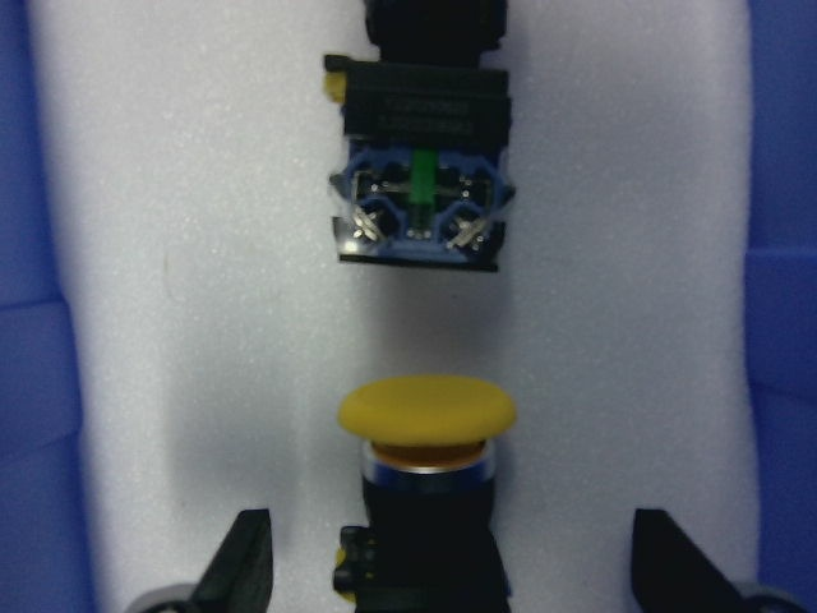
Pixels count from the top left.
To face the yellow button at (x=427, y=409) head-on, the hand should translate 0.009 metres to the left and 0.038 metres up.
The picture puts the yellow button at (x=427, y=409) at a depth of 0.132 metres.
